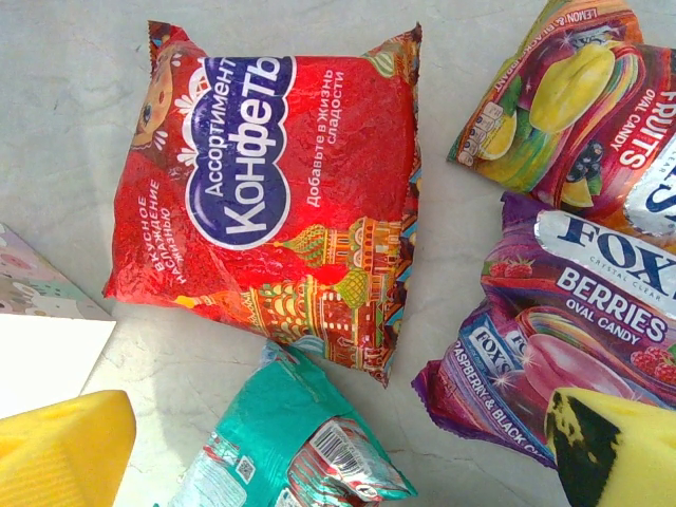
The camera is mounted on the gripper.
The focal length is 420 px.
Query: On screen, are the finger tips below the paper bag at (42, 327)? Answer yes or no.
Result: Yes
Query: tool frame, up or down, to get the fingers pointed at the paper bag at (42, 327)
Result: Down
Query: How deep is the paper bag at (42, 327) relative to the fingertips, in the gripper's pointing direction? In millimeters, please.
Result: About 169 millimeters
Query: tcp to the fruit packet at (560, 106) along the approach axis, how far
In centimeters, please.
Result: About 17.1 centimeters
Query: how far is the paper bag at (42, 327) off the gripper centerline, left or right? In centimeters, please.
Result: Left: 20.7 centimeters
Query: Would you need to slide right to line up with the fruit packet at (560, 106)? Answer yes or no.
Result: Yes
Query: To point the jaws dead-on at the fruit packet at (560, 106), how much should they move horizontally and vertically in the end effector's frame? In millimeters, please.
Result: Right: 122 millimeters and up: 46 millimeters
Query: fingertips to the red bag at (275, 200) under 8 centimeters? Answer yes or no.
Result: No
